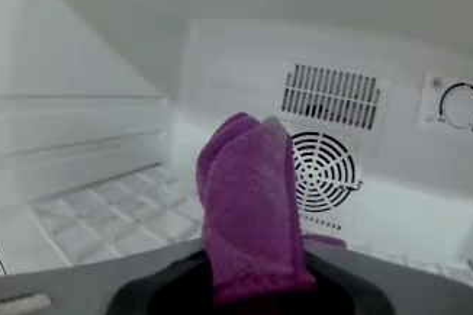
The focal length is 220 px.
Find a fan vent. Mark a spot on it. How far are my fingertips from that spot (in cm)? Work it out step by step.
Where the fingertips would meet: at (237, 235), depth ~ 10.7 cm
Fan vent: at (327, 95), depth ~ 18.6 cm
Forward = object depth - fingertip depth = 18.6 - 10.7 = 7.9 cm
Right of the fingertips ~ 7.3 cm
Down from the fingertips ~ -8.5 cm
Distance = sqrt(forward**2 + right**2 + down**2) = sqrt(7.9**2 + 7.3**2 + (-8.5)**2) = 13.7 cm
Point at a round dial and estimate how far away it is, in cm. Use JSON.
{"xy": [456, 102], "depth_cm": 13.9}
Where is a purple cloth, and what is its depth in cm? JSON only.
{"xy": [245, 182], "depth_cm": 9.6}
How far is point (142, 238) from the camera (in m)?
0.134
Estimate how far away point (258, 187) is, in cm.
9.6
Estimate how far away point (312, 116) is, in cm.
19.3
